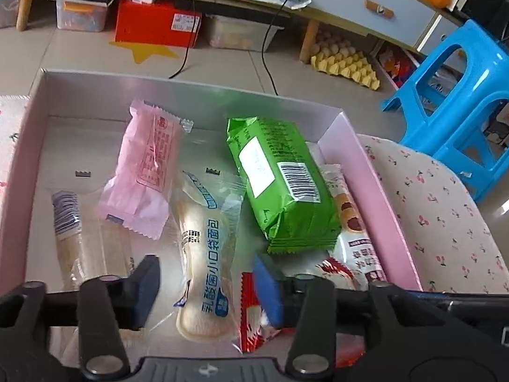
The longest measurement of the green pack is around 9.7 cm.
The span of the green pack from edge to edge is 5.1 cm.
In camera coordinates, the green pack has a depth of 20.9 cm.
